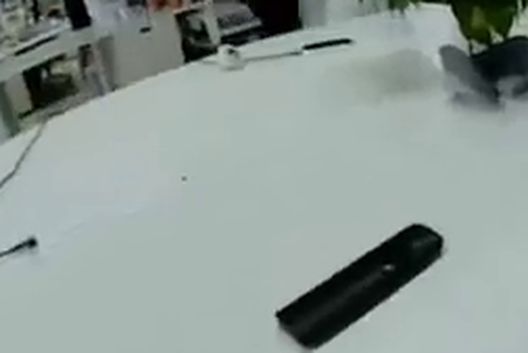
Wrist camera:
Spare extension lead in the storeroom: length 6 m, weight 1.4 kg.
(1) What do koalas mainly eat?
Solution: Eucalyptus leaves
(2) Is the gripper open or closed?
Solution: Can't tell, no gripper is visible.
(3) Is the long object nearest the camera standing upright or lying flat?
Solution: It is lying flat.
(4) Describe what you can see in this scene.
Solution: A large white surface fills most of the view, with a long black object near the front and a thin item with a dark end near the far edge. A leafy green plant is at the upper right, and a dark cord end is at the left. The background looks like a cluttered room and is blurry.
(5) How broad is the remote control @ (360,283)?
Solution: 4.0 cm
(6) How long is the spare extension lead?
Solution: 6 m
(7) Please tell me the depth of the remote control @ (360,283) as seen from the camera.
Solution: 33.0 cm
